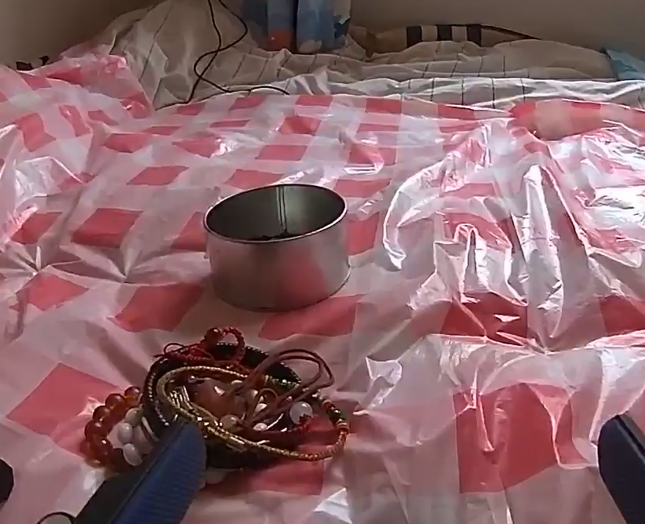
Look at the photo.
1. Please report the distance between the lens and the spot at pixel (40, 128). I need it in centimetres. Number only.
52.6
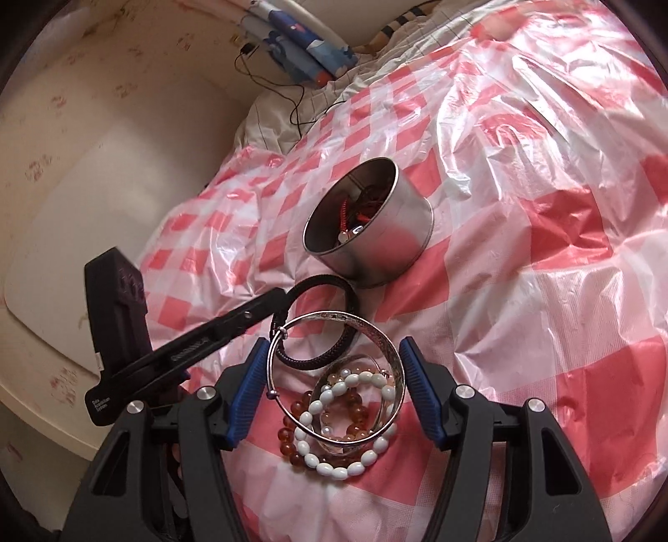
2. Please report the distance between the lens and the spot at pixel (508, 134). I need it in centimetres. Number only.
14.2
